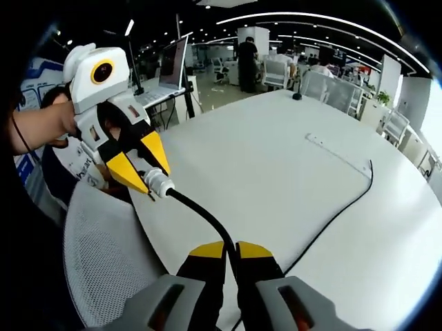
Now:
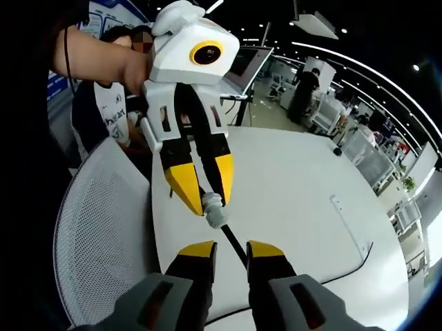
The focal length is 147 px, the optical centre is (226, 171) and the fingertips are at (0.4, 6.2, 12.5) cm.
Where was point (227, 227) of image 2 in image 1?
[173, 190]
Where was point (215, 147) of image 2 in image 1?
[139, 132]
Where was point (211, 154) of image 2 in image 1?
[138, 139]
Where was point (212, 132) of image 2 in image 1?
[132, 123]
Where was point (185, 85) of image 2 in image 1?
[103, 103]
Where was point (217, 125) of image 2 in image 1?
[136, 117]
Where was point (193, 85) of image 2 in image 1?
[108, 99]
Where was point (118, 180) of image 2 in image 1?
[103, 214]
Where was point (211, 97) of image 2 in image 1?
[126, 100]
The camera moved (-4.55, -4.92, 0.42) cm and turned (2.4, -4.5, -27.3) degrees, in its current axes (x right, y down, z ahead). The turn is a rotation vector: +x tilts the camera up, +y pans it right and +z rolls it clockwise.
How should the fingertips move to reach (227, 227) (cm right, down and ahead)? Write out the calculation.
Match in image 1: (173, 190)
Lens distortion: small
With the camera's turn undone = (173, 190) rotated by (-2.4, 4.5, 27.3) degrees = (181, 172)
Parallax in y = 172 - 227 = -55 px
Pixels from centre = 172 - 171 = 1 px
Depth = (focal length × move down - pixels from centre × move ahead) / parallax = (147 × (-4.92) - 1 × 0.42) / (-55) = (-723.24 - 0.42) / (-55) = -723.66 / (-55) = 13.2 cm
Right of the camera ≈ 0.1 cm
Down from the camera ≈ 5.2 cm
Offset = (right, down, depth) - fingertips = (0.1, 5.2, 13.2) - (0.4, 6.2, 12.5) = (-0.3, -1.0, 0.7) cm
Is that point where the fingertips would close? maybe
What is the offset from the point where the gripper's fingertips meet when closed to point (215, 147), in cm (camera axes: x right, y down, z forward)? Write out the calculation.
Match in image 1: (139, 132)
Lens distortion: too large to triangulate
Depth by eye ≈ 13.7 cm
Right of the camera = (x - centre x) × depth / focal length = (215 - 226) × 13.7 / 147 = -1.0 cm
Down from the camera = (y - centre y) × depth / focal length = (147 - 171) × 13.7 / 147 = -2.2 cm
Offset = (right, down, depth) - fingertips = (-1.0, -2.2, 13.7) - (0.4, 6.2, 12.5) = (-1.4, -8.4, 1.2) cm
Is that point where the fingertips would close? no
